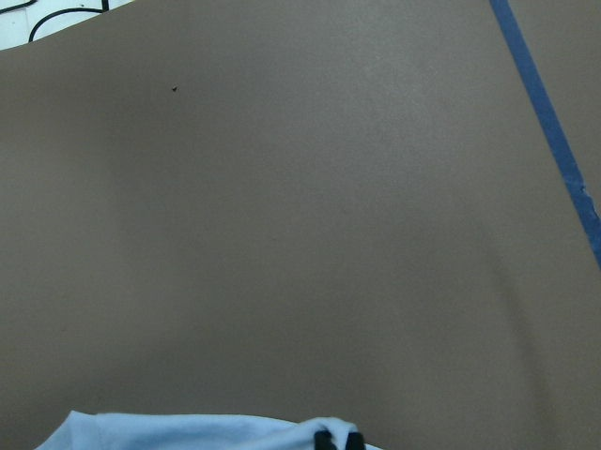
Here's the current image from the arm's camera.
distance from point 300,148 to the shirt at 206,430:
18 cm.
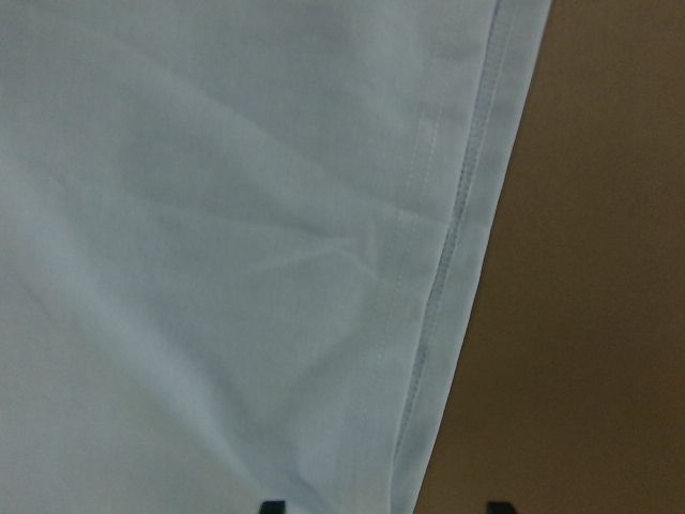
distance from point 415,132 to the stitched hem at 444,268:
5 cm.
